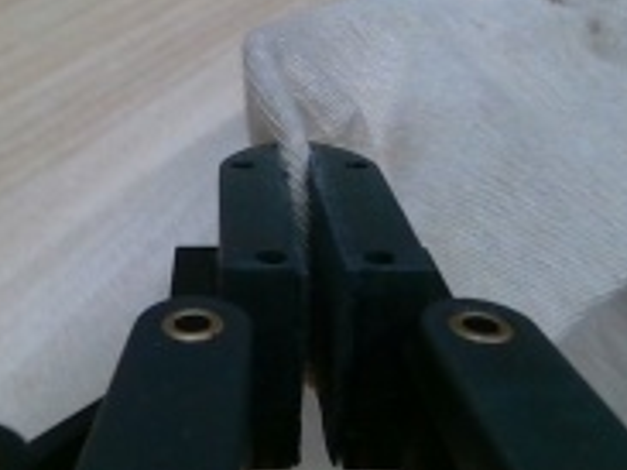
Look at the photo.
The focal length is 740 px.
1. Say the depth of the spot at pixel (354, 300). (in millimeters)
79 millimeters
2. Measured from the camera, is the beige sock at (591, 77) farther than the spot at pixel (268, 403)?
Yes
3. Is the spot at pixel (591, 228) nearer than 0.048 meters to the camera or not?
No
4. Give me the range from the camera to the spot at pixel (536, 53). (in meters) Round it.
0.15 meters
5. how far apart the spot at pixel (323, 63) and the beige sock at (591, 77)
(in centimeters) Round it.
5 centimeters
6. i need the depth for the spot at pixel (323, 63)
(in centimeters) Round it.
14 centimeters
